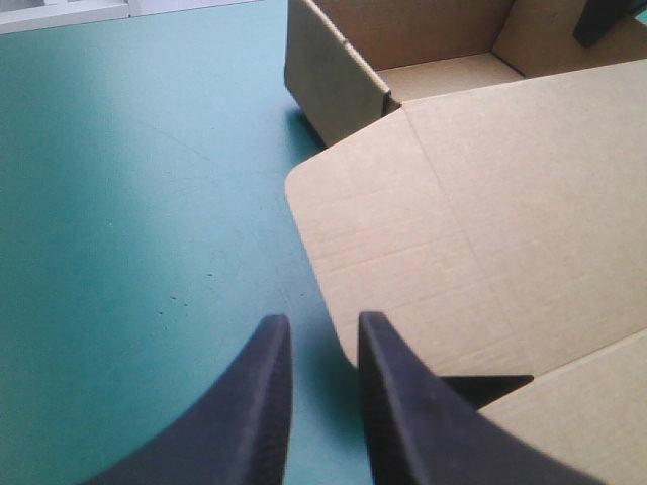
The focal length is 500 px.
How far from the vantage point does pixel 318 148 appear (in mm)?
473

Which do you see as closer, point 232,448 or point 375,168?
point 232,448

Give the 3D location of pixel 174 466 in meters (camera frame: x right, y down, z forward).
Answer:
(-0.018, 0.031, 0.062)

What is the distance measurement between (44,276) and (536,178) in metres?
0.332

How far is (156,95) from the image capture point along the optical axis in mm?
515

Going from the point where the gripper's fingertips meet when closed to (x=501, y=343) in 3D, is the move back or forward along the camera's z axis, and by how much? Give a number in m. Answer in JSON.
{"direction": "forward", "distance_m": 0.113}

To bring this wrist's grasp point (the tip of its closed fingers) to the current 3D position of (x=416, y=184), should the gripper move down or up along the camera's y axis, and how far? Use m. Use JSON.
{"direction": "up", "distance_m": 0.049}

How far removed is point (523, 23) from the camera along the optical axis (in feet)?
1.728

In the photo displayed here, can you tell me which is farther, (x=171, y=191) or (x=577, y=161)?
(x=171, y=191)

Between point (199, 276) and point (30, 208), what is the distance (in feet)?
0.507

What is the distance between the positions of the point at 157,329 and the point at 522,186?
0.806ft

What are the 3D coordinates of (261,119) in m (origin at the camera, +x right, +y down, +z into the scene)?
(-0.058, -0.098, 0.498)

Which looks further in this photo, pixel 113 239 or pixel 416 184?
pixel 113 239

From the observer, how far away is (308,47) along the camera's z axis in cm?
41.5

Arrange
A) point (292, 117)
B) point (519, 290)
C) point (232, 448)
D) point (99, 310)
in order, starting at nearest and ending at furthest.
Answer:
point (232, 448) < point (519, 290) < point (99, 310) < point (292, 117)

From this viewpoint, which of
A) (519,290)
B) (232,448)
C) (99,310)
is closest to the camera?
(232,448)

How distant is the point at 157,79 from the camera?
535mm

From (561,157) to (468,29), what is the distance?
0.302 meters

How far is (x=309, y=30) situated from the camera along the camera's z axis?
40.2 centimetres

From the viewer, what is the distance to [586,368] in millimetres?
228

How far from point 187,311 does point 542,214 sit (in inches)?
9.19

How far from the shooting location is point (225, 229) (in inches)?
15.70

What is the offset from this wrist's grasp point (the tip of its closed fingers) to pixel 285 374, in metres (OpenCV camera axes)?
(-0.009, 0.001, -0.017)

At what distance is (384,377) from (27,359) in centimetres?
30.9

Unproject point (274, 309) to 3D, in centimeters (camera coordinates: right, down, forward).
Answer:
(-3.1, 6.5, 35.0)

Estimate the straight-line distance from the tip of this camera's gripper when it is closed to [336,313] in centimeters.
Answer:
11.6

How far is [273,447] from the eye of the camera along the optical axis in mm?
87
